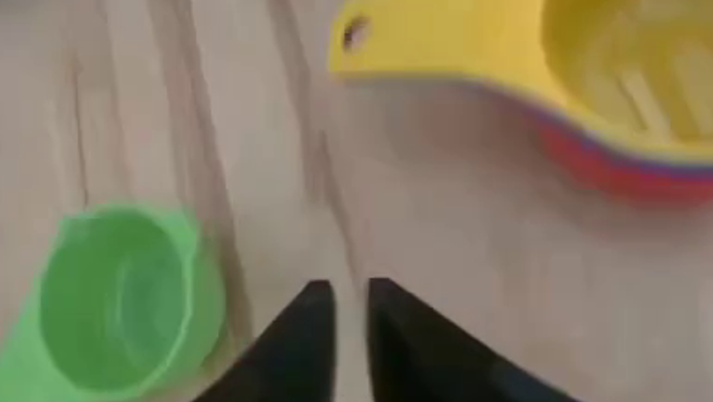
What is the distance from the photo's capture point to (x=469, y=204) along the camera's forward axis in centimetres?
22.1

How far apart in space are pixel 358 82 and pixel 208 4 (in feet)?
0.29

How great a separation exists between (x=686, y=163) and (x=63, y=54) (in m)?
0.28

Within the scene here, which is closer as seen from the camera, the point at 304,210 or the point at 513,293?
the point at 513,293

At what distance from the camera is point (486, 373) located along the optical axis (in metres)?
0.07

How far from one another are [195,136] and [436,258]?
0.388ft

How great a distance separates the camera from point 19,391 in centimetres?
21.3

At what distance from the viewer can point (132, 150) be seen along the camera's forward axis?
26.9 cm

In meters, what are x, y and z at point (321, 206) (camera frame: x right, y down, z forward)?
(-0.014, 0.002, 0.236)

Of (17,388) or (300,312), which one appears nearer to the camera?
(300,312)

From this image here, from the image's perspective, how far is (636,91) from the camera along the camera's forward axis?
0.19 metres

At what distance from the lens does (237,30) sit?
0.875 ft

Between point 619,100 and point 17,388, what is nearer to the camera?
point 619,100

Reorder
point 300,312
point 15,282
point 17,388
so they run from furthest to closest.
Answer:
point 15,282 > point 17,388 > point 300,312

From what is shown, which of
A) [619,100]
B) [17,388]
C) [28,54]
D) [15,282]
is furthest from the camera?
[28,54]

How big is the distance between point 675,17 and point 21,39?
302 millimetres

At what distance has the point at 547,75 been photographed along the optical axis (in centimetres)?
15.9

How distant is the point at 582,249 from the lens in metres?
0.21

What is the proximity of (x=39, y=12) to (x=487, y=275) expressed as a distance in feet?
0.88

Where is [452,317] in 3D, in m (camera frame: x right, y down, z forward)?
(0.033, 0.040, 0.214)

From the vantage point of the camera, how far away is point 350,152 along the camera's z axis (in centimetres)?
23.8

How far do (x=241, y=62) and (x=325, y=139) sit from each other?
5.7 cm

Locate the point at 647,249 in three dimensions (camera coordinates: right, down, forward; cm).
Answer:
(9.1, 1.5, 20.2)
